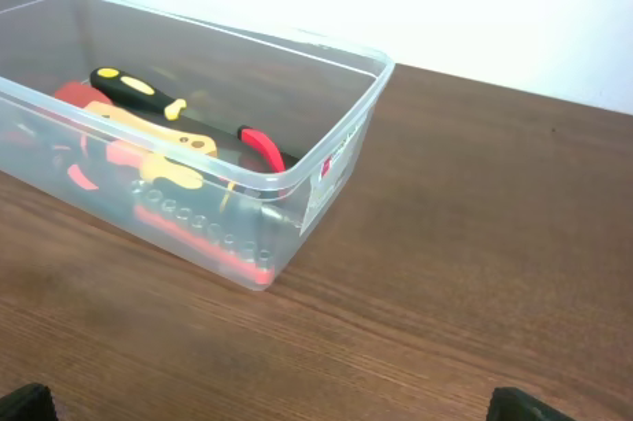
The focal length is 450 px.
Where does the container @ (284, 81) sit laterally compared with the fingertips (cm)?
right by 1.0 centimetres
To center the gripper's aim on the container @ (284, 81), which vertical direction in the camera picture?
up
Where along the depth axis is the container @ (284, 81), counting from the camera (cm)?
37.1 centimetres
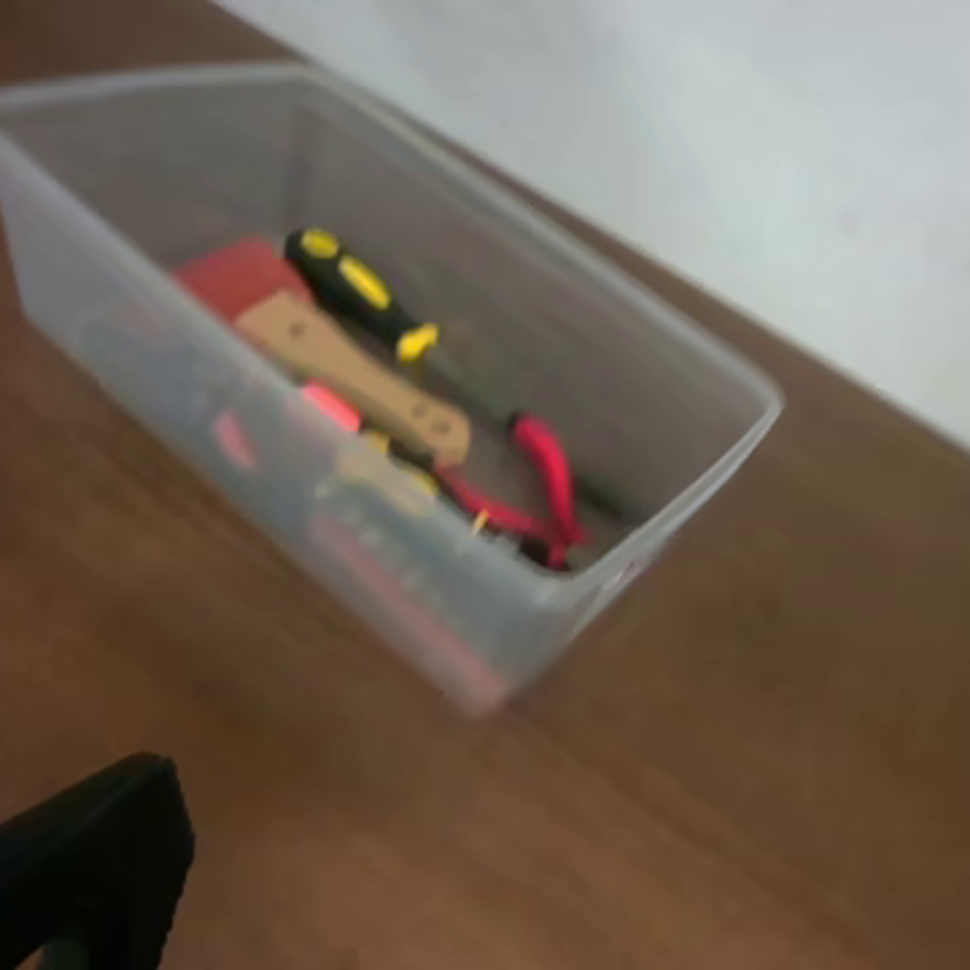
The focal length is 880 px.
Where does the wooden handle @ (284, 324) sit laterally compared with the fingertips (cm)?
left by 16.7 centimetres
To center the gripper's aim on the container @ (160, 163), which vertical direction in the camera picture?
up
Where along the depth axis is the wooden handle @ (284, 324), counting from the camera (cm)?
44.2 centimetres
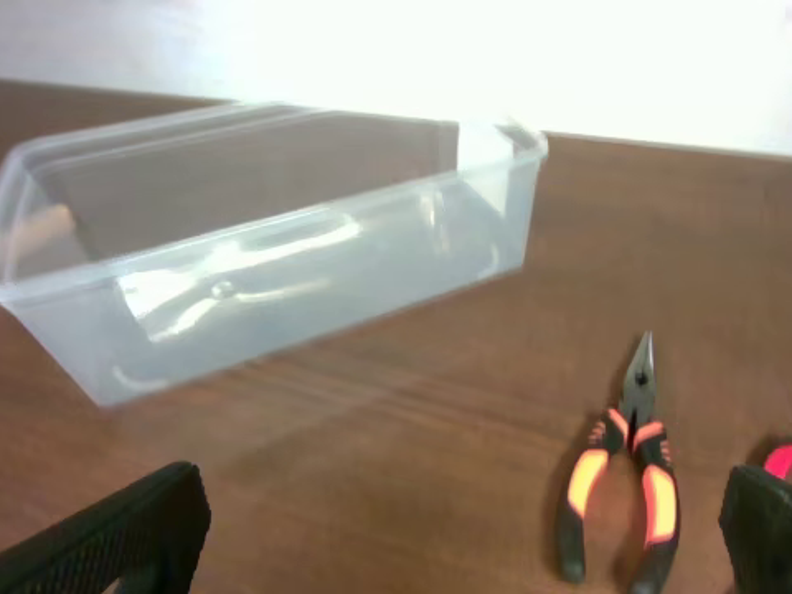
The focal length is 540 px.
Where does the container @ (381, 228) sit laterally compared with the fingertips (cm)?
left by 5.1 centimetres
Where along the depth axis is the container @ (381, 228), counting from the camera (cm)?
32.1 centimetres
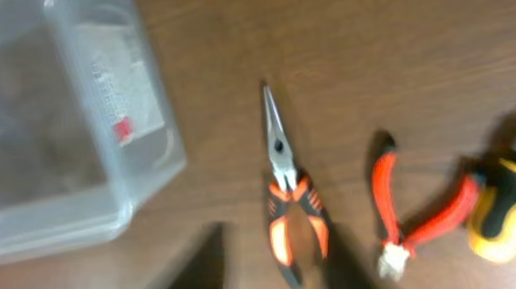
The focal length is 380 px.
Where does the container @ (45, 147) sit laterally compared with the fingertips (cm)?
left by 22.5 centimetres
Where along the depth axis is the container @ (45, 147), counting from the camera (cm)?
36.9 centimetres
